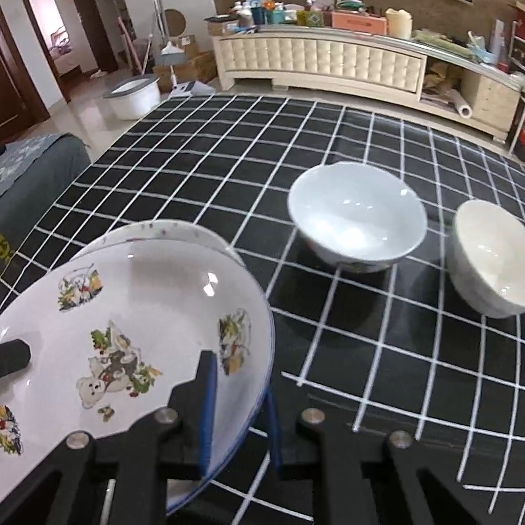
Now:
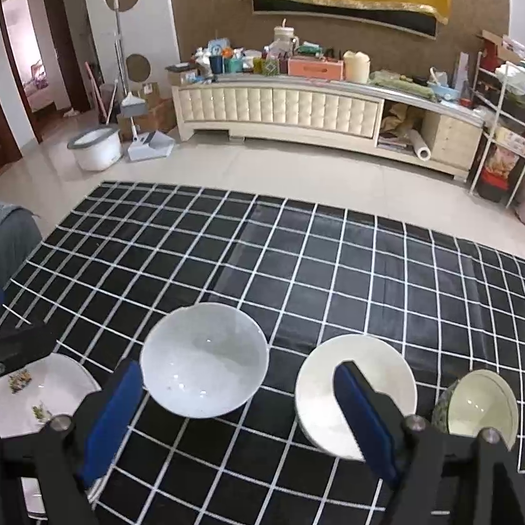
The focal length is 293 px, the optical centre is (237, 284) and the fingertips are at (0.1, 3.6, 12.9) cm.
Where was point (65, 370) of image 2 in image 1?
[177, 232]
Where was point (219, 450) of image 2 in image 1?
[374, 321]
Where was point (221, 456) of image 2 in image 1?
[378, 327]
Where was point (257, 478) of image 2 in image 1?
[418, 352]
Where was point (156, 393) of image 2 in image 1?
[317, 238]
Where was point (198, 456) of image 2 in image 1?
[352, 331]
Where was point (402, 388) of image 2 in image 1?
out of view
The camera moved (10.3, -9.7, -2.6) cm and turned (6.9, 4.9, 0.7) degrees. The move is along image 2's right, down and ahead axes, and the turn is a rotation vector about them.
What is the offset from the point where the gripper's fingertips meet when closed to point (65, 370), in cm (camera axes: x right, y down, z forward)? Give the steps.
In image 1: (177, 232)
Lens distortion: too large to triangulate
Depth by eye: about 24.7 cm
Right of the camera: about -17.3 cm
Down from the camera: about 8.6 cm
From the fingertips = (right, down, depth) - fingertips = (-17.3, 8.6, 24.7) - (0.1, 3.6, 12.9) = (-17.4, 5.0, 11.8) cm
Is that point where the fingertips would close? no
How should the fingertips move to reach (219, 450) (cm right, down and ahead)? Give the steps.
In image 1: (374, 321)
Lens distortion: too large to triangulate
Depth by eye: about 23.3 cm
Right of the camera: about -1.6 cm
Down from the camera: about 15.0 cm
From the fingertips = (right, down, depth) - fingertips = (-1.6, 15.0, 23.3) - (0.1, 3.6, 12.9) = (-1.7, 11.4, 10.4) cm
Is that point where the fingertips would close? no
